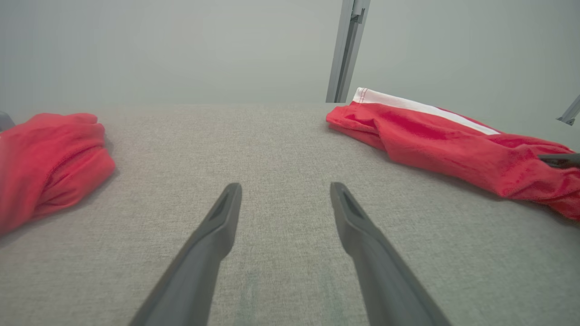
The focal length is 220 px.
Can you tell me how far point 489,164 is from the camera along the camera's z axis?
0.644ft

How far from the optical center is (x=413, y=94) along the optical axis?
719mm

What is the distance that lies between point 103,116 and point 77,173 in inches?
7.29

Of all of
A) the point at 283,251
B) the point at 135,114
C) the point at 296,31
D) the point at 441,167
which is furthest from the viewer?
the point at 296,31

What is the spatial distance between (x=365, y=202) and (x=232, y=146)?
0.513 feet

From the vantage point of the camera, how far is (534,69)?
0.697 meters

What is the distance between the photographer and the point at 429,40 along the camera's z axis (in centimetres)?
61.8

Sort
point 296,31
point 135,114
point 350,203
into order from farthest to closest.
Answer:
point 296,31
point 135,114
point 350,203

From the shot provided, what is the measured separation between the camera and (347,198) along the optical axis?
0.095 meters

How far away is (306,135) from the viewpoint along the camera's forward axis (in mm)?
286

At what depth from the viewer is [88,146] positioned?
0.187 meters

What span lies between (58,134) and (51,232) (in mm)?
76

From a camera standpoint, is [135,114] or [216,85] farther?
[216,85]

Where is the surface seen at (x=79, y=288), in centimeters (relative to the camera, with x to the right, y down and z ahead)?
(-13.2, 7.2, 13.1)

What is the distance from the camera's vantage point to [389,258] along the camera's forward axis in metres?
0.068

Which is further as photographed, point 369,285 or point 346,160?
point 346,160

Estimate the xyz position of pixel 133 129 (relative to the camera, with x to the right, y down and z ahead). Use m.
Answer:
(-0.198, -0.055, 0.277)

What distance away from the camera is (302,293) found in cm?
14.1

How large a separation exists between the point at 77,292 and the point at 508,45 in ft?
3.493

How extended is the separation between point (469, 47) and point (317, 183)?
77.0cm

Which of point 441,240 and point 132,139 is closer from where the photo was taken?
point 441,240

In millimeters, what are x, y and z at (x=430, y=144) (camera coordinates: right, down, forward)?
(140, -29, 219)

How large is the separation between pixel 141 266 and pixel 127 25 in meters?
0.611
